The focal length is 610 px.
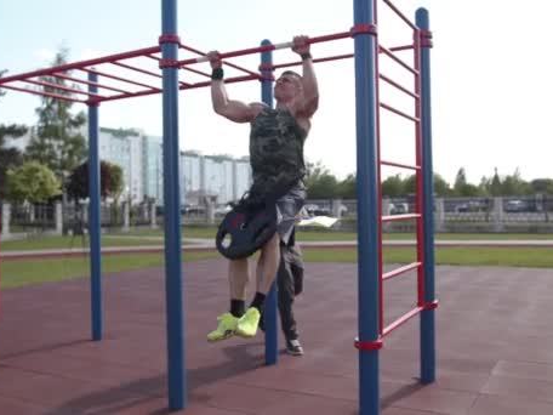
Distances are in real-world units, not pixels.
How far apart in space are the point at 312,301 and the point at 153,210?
3001cm

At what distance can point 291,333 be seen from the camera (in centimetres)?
472

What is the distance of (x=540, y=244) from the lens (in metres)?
17.0

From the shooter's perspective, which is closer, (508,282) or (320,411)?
(320,411)

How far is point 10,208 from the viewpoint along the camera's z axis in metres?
24.9

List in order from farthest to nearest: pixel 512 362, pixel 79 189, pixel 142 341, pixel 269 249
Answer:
pixel 79 189 > pixel 142 341 > pixel 512 362 > pixel 269 249

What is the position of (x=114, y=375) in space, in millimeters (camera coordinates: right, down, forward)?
(-1093, 1134, 4071)

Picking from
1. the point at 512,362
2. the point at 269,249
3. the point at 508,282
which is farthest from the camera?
the point at 508,282

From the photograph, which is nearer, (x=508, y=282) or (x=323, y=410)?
(x=323, y=410)

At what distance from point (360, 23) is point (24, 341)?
159 inches

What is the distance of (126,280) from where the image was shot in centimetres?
990

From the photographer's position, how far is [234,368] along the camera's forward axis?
4309 millimetres

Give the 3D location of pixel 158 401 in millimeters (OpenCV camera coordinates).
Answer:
(-688, 1125, 3516)

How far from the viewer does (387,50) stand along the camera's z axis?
3.26 m

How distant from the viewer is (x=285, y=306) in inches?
183

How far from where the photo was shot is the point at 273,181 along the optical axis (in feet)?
10.5

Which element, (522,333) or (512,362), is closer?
(512,362)

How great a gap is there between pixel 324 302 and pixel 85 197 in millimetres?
25534

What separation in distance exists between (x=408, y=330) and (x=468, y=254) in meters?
9.30

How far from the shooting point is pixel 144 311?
6.79 m

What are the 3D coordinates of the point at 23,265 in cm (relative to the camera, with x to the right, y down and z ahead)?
(-557, 127, 1322)

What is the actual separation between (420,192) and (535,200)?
23123 mm

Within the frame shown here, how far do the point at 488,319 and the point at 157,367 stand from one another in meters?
3.40
